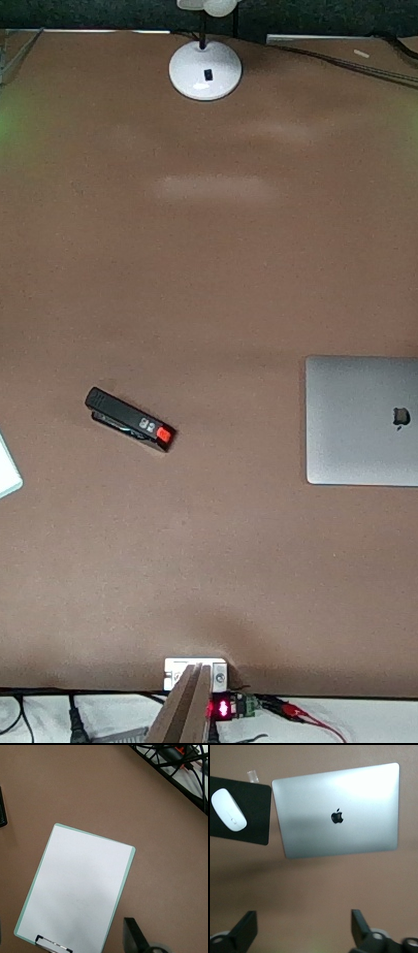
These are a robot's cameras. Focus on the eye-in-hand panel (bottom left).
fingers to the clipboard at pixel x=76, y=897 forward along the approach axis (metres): 0.340
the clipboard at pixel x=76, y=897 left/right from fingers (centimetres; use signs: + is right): 1.1
